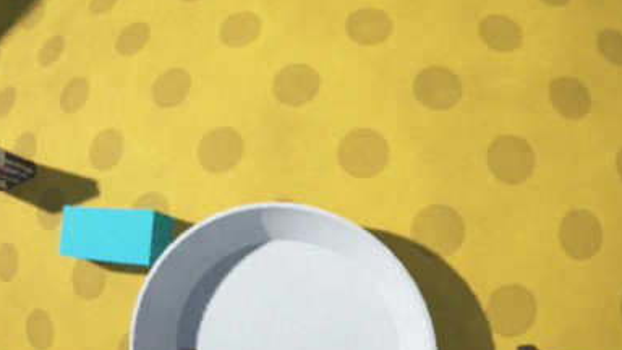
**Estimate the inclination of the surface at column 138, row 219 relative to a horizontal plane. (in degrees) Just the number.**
0

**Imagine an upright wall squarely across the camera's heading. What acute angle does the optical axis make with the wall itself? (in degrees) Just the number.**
17

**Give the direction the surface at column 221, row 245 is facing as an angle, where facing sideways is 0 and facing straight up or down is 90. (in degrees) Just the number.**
32

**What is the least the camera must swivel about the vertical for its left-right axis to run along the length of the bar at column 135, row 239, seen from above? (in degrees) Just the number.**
3

